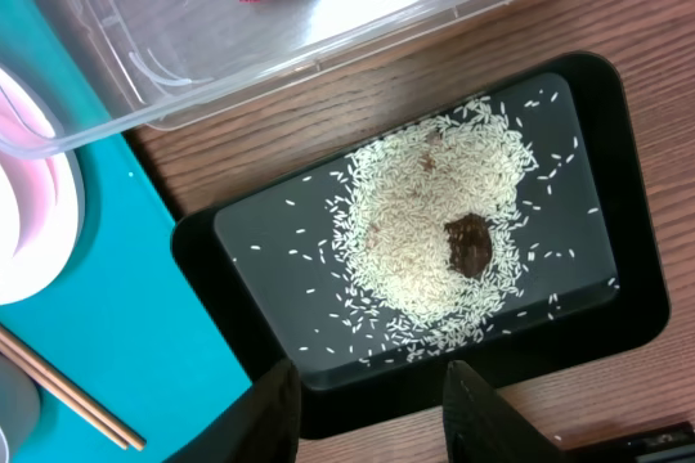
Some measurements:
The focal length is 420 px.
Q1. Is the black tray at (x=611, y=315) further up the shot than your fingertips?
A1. yes

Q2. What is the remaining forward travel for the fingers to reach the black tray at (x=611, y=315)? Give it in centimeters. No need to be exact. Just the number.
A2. 17

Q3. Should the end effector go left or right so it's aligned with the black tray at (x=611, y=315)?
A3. right

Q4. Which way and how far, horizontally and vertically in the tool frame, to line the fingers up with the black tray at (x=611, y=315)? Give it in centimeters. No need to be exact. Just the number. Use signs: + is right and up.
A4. [17, -10]

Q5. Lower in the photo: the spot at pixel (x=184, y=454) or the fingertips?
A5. the spot at pixel (x=184, y=454)

